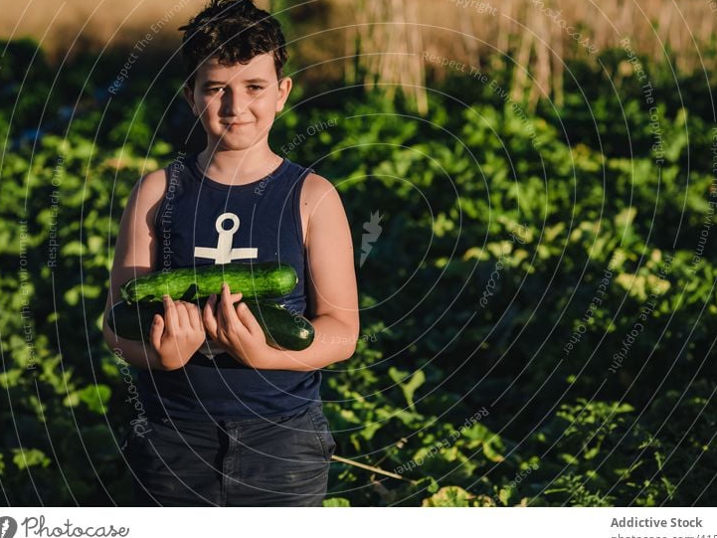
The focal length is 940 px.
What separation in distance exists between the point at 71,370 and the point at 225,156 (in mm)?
3916

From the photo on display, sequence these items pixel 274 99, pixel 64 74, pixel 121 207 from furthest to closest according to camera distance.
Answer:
pixel 64 74
pixel 121 207
pixel 274 99

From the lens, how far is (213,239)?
301 centimetres

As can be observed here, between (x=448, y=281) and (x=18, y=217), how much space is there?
5567 millimetres

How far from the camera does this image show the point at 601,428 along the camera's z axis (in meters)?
5.22

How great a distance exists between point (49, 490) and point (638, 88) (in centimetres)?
1218

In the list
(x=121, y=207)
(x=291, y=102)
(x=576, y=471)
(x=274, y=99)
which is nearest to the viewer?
(x=274, y=99)

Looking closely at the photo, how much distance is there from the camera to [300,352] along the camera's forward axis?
9.79ft

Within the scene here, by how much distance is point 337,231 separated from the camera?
2.98 m

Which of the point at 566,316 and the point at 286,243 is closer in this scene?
the point at 286,243

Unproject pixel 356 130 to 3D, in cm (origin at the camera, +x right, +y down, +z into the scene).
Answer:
(-2, -169, 1149)

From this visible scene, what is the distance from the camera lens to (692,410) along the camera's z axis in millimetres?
5592

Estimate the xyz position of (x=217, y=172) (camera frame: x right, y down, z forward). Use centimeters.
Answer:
(-45, -31, 302)

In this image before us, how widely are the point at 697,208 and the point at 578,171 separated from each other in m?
1.42

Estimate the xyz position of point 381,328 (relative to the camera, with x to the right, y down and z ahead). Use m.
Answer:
(0.15, 0.39, 6.09)

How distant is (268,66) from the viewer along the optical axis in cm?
296

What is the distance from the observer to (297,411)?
10.3ft

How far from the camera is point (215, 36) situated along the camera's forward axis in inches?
114

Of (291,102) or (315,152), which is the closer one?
(315,152)

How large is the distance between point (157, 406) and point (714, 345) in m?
4.37

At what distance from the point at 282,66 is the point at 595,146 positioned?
1015 cm

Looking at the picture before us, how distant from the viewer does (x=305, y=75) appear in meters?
19.0

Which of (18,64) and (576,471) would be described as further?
(18,64)
